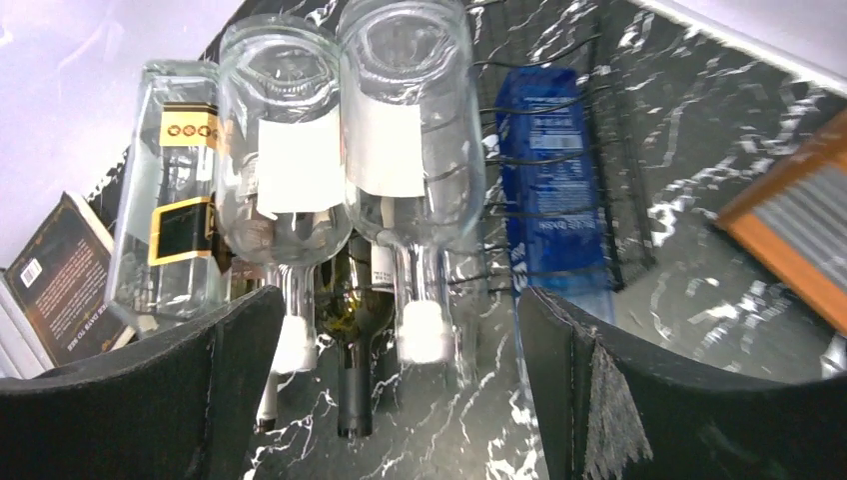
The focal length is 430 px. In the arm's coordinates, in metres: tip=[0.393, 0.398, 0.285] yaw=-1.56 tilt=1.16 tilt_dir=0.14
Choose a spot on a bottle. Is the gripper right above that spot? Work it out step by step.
Bottle: at (357, 295)
Where the gripper would land: (492, 336)
Gap right in the picture ≈ -0.102 m
Gap up in the picture ≈ 0.031 m
Picture right, in the arm's axes = (cos(yaw), sin(yaw)) = (cos(-1.56), sin(-1.56)) = (0.011, -1.000)
Picture up, in the arm's axes = (-sin(yaw), cos(yaw)) = (1.000, 0.011)
Move = gap right × picture right + gap up × picture up = -0.102 × (0.011, -1.000) + 0.031 × (1.000, 0.011) = (0.030, 0.102) m
New position = tip + move = (0.393, 0.398) + (0.030, 0.102) = (0.423, 0.500) m
Length of the move = √(0.030² + 0.102²) = 0.106 m
Lined up (within 0.02 m)? 0.106 ≥ 0.02, so no
